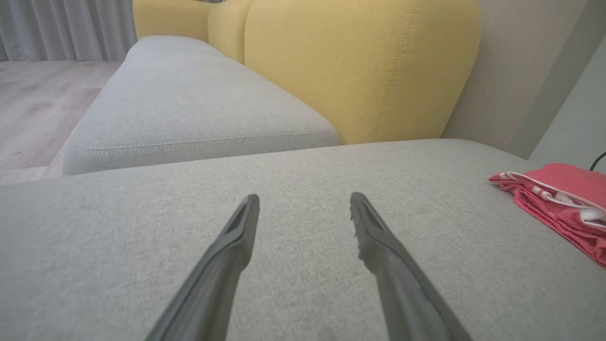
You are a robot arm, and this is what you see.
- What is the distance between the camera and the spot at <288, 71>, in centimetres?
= 86.2
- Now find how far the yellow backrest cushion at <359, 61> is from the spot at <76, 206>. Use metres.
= 0.578
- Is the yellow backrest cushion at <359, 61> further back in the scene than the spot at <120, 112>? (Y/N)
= Y
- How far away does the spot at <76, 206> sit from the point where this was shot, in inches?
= 7.6
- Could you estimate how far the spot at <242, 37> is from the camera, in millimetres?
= 1327
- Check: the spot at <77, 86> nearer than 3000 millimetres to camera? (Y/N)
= Y
